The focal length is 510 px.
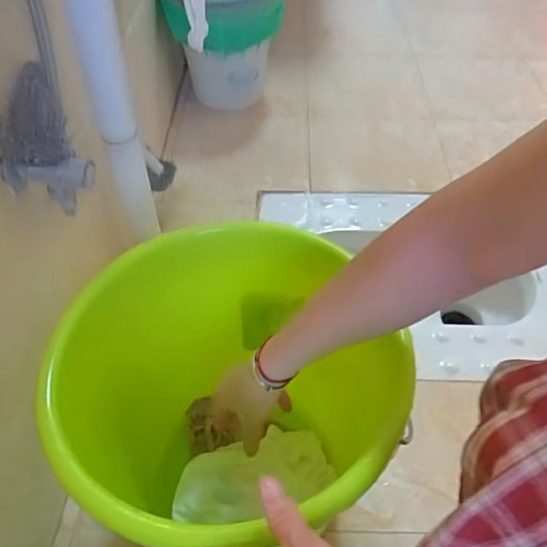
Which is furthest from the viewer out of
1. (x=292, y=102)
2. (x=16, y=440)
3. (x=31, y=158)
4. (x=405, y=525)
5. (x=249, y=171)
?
(x=292, y=102)

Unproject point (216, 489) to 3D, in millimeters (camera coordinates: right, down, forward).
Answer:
(-67, 252, 604)

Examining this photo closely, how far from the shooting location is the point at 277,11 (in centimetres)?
98.9

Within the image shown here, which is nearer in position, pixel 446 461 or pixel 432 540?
pixel 432 540

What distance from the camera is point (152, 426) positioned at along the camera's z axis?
0.653 m

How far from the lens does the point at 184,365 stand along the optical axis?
2.139 feet

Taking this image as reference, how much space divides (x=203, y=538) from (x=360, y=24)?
1490 mm

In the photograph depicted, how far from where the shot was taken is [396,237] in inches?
15.00

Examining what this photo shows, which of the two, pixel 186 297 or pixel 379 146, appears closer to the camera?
pixel 186 297

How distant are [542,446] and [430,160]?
3.224 ft

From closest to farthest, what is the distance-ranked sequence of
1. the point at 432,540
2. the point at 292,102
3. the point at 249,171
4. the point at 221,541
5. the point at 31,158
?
the point at 432,540 → the point at 221,541 → the point at 31,158 → the point at 249,171 → the point at 292,102

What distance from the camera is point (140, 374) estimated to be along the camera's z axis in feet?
2.034

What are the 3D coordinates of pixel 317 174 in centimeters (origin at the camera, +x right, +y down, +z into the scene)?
(9.7, -21.9, 111.7)

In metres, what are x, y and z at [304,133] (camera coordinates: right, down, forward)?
(0.072, -0.331, 1.194)

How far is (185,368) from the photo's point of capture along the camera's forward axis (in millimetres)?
656

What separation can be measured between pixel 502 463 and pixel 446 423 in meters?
0.478

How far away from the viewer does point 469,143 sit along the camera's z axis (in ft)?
3.628

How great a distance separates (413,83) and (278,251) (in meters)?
0.935

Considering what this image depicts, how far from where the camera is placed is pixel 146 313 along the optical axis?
1.922 feet

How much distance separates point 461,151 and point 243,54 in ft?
1.629

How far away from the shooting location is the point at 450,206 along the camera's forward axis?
0.346m

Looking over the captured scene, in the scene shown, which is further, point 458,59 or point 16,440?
point 458,59

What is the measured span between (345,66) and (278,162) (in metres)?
0.428
